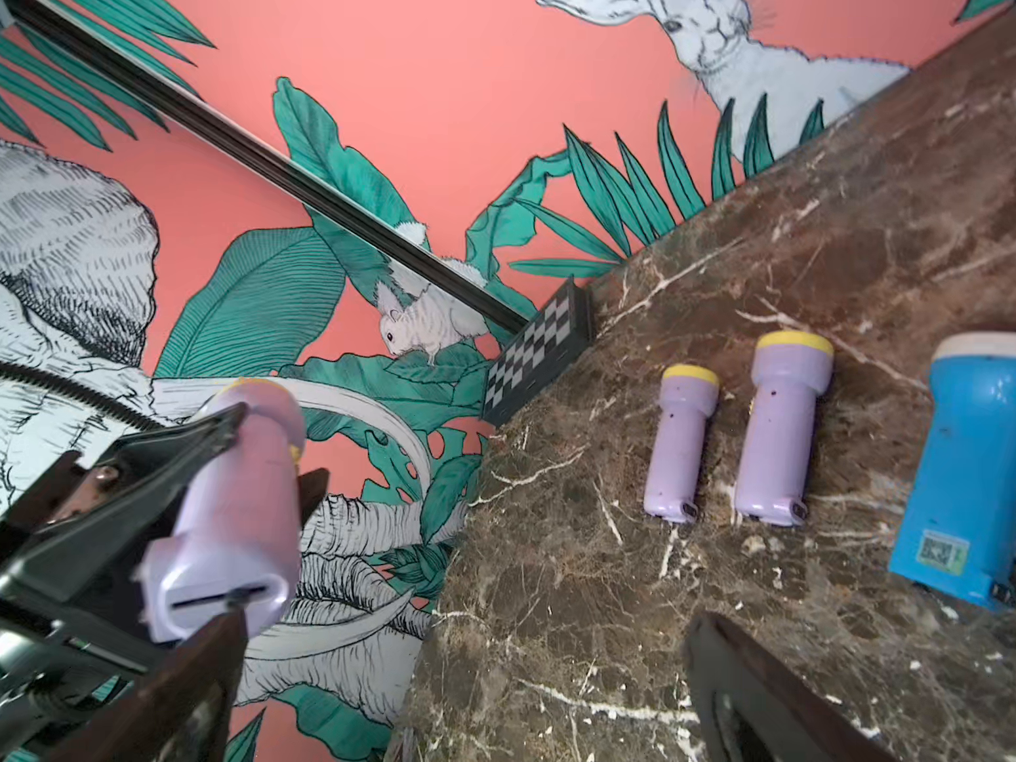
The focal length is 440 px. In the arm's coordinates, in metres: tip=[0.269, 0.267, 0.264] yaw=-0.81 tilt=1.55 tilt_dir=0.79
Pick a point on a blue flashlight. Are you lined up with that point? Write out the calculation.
Blue flashlight: pixel (961, 511)
Where the gripper would land, going straight down: below the image
Gap right in the image ≈ 0.080 m
Gap up in the image ≈ 0.093 m
Image right, in the arm's axes = (cos(yaw), sin(yaw)) = (cos(-0.81), sin(-0.81)) = (0.689, -0.724)
Image up, in the arm's axes = (-sin(yaw), cos(yaw)) = (0.724, 0.689)
Move = gap right * image right + gap up * image up = 0.080 * (0.689, -0.724) + 0.093 * (0.724, 0.689) = (0.122, 0.006) m
New position = tip + move = (0.269, 0.267) + (0.122, 0.006) = (0.391, 0.273) m
Distance to move = sqrt(0.122^2 + 0.006^2) = 0.122 m
Lined up (within 0.02 m)? 0.122 >= 0.02, so no
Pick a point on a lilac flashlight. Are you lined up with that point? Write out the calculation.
Lilac flashlight: pixel (791, 375)
Where the gripper would land, going straight down: below the image
Gap right in the image ≈ 0.081 m
Gap up in the image ≈ 0.206 m
Image right, in the arm's axes = (cos(yaw), sin(yaw)) = (cos(-0.81), sin(-0.81)) = (0.689, -0.724)
Image up, in the arm's axes = (-sin(yaw), cos(yaw)) = (0.724, 0.689)
Move = gap right * image right + gap up * image up = 0.081 * (0.689, -0.724) + 0.206 * (0.724, 0.689) = (0.205, 0.083) m
New position = tip + move = (0.269, 0.267) + (0.205, 0.083) = (0.474, 0.350) m
Distance to move = sqrt(0.205^2 + 0.083^2) = 0.221 m
Lined up (within 0.02 m)? 0.221 >= 0.02, so no
